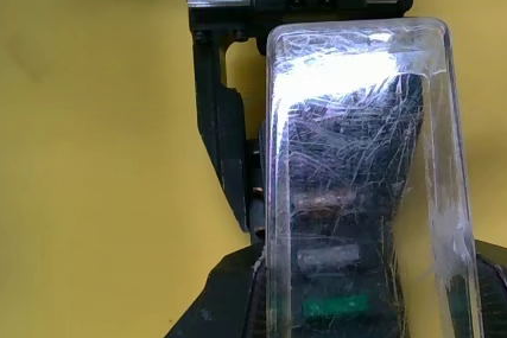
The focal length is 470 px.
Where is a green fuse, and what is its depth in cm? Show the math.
Pixel: (353, 305)
Edge pixels: (303, 310), (368, 305)
Size in the image = sqrt((368 - 303)^2 + (310 - 305)^2) = 65 px
Actual size ≈ 1.3 cm
Distance from the camera = focal length * actual size / size in the image = 470 * 1.3 / 65 = 9.4 cm
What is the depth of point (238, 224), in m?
0.176
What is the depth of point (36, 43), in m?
0.205
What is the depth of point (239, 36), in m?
0.158
